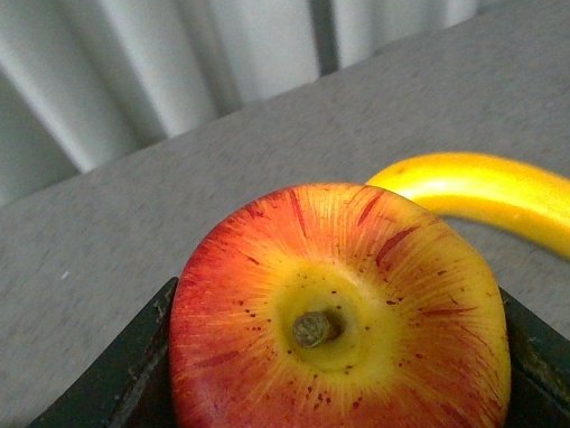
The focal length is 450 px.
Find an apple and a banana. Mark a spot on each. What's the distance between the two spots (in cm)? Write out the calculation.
Apple: pixel (340, 324), depth ~ 7.7 cm
Banana: pixel (524, 206), depth ~ 25.8 cm
Difference in the image plane ~ 13.4 cm
Depth difference = 25.8 - 7.7 = 18.1 cm
Straight-line distance = sqrt(difference in the image plane**2 + depth difference**2) = sqrt(13.4**2 + 18.1**2) = 22.5 cm
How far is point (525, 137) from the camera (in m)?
0.331
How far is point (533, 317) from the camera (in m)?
0.080
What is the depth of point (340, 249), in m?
0.082
